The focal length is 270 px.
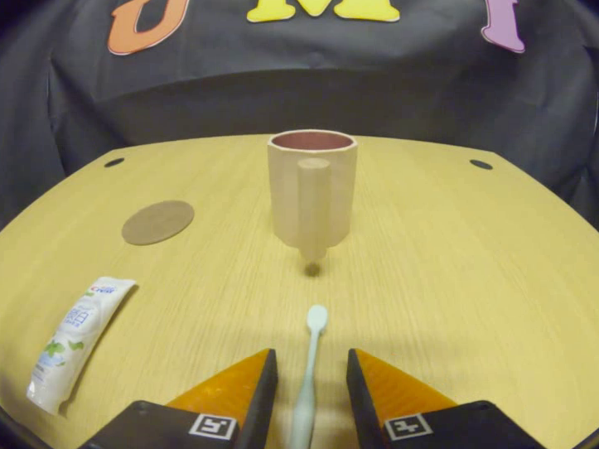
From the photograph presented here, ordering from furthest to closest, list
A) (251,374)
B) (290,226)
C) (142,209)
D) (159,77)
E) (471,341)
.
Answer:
(159,77), (142,209), (290,226), (471,341), (251,374)

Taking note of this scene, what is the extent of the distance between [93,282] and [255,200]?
211 mm

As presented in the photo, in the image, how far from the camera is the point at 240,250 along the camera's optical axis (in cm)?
23.4

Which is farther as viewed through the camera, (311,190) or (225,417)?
(311,190)

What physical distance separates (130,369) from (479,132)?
2.590ft

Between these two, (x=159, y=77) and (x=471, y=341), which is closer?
(x=471, y=341)

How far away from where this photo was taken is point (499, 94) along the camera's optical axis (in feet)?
1.429

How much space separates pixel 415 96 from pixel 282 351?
0.617 meters

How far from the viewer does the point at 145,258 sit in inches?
8.75

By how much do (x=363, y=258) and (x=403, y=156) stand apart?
32.2cm

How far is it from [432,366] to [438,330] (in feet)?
0.108

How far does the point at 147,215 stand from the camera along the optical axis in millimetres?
287

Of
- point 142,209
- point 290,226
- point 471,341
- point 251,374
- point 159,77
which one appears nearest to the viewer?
point 251,374

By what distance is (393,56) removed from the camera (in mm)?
446

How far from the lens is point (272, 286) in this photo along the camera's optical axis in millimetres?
199

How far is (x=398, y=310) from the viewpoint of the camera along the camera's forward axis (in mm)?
176

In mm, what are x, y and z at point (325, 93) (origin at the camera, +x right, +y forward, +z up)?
(53, 522, 333)

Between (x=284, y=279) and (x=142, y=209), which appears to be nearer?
(x=284, y=279)

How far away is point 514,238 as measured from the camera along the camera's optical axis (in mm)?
243

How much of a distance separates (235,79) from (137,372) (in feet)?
2.029

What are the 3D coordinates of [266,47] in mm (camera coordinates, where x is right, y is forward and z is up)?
(-81, 466, 453)

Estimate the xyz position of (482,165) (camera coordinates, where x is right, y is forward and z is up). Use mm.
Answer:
(383, 450, 150)

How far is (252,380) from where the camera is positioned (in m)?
0.104
